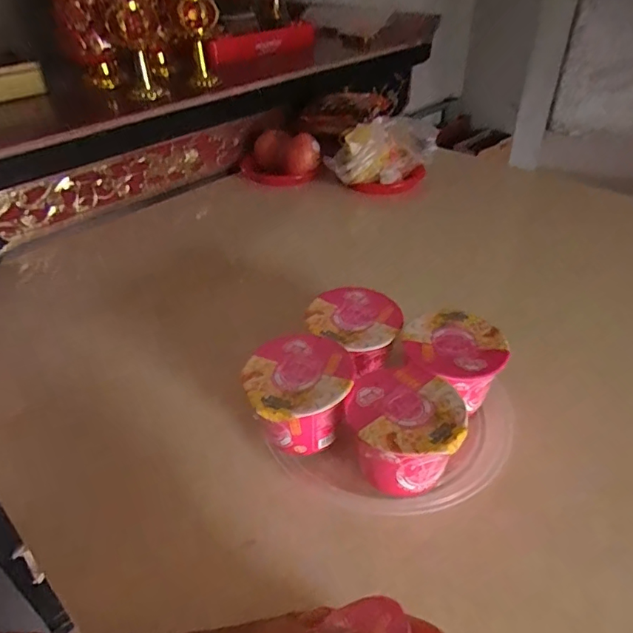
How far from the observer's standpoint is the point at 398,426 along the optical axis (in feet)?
1.31

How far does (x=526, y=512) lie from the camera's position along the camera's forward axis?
0.41 metres

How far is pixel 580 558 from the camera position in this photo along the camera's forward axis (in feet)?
1.25

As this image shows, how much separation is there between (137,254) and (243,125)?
324mm

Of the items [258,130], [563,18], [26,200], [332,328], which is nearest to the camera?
[332,328]

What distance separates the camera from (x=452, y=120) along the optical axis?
2.60 meters

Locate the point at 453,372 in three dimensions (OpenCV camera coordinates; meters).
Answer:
(0.123, 0.050, 0.450)

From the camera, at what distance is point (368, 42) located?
1.22m

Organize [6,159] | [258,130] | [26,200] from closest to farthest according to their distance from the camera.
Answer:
[6,159] < [26,200] < [258,130]

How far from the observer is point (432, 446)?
38.0cm

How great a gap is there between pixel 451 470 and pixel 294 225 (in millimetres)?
657

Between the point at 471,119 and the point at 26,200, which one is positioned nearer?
the point at 26,200

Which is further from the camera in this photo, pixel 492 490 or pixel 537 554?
pixel 492 490

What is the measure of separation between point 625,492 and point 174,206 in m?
0.81

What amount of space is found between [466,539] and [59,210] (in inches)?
29.86

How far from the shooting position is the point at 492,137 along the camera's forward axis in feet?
8.23

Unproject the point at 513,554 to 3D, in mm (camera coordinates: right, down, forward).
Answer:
(152, 184, 387)

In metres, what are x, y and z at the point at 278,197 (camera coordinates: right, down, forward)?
(-0.075, -0.234, 0.986)

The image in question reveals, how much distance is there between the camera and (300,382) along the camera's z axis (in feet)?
1.41

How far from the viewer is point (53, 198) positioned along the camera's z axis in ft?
2.60

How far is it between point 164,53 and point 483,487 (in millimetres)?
936

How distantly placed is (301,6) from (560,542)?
5.123 feet

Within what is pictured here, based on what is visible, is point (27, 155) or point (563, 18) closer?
point (27, 155)
